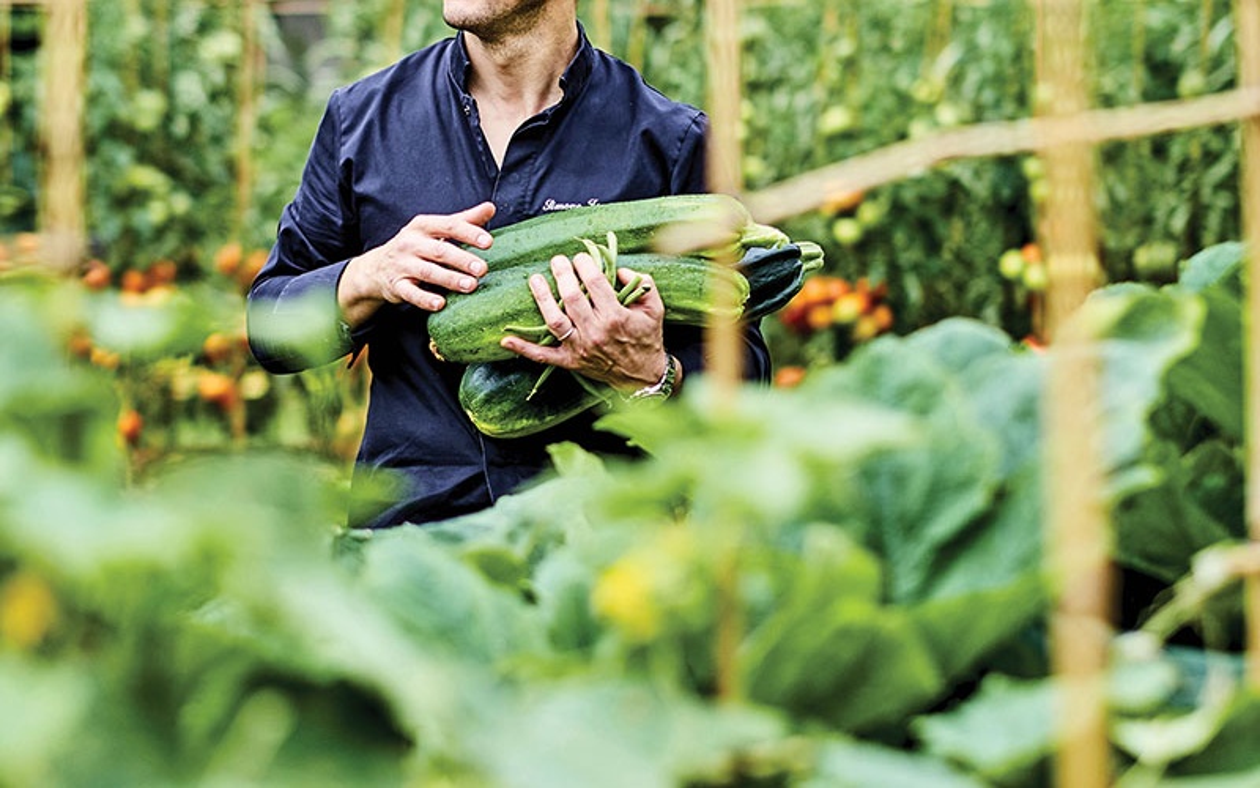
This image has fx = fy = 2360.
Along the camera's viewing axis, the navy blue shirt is 2.85 metres out.
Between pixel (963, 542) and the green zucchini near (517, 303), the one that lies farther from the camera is the green zucchini near (517, 303).
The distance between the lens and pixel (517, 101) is 2.89 metres.
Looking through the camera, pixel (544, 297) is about 2.62 metres away.
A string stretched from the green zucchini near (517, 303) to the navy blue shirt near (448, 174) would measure 0.28 metres.
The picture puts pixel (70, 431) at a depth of 1.60 metres.
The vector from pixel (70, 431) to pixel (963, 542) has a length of 0.65 metres.
